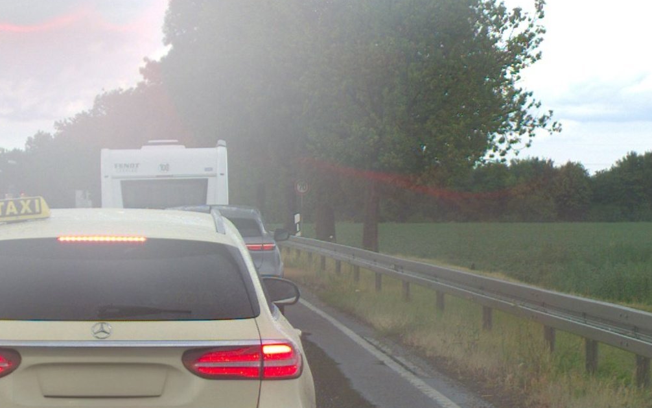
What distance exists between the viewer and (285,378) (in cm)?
876

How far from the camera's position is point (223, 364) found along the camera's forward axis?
28.7 ft

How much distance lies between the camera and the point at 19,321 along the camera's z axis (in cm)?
868

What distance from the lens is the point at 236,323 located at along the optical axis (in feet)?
28.6

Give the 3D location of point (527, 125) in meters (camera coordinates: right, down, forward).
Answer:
(6.08, -2.35, 67.26)

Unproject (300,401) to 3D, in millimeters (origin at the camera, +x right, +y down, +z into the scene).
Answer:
(-102, 775, 8761)

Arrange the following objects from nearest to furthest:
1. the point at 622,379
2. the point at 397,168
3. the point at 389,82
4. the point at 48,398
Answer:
the point at 48,398 → the point at 622,379 → the point at 389,82 → the point at 397,168

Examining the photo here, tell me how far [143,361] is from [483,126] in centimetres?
5670

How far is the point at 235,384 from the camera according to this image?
872 cm

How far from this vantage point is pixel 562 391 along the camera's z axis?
54.2 feet

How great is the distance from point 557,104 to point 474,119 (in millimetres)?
3334

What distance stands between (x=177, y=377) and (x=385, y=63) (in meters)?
56.3

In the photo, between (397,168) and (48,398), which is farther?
(397,168)

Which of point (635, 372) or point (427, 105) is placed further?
point (427, 105)

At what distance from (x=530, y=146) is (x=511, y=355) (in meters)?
50.8

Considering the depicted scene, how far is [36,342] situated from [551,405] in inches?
308

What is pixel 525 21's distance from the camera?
70786 millimetres

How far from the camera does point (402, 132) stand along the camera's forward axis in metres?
70.0

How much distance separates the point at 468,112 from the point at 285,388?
193 feet

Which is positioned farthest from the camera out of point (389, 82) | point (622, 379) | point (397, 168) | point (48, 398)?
point (397, 168)

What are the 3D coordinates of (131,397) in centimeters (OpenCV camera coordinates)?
(-76, 75, 868)

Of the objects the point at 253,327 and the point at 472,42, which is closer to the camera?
the point at 253,327

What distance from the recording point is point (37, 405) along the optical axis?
28.4 feet
